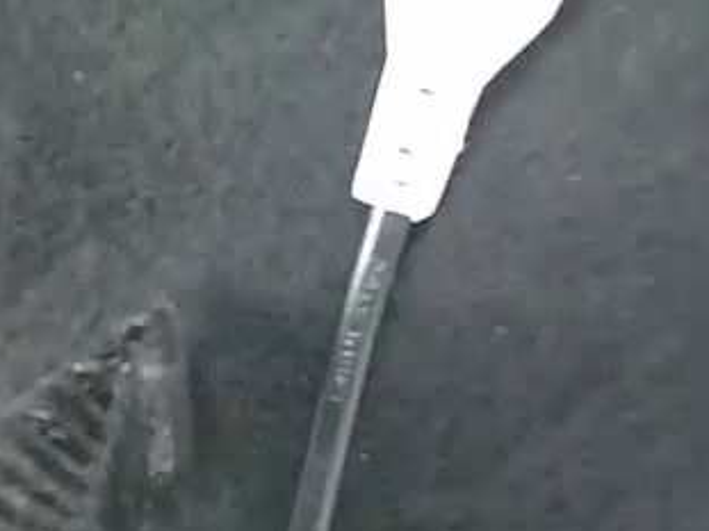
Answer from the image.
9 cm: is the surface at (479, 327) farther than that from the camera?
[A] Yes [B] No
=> [A]
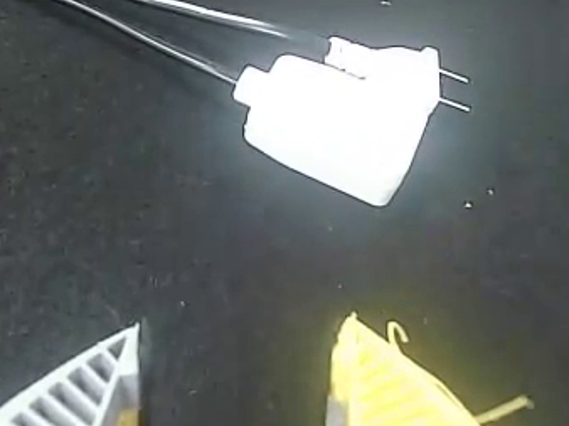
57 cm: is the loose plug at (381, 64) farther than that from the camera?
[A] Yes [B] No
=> [B]
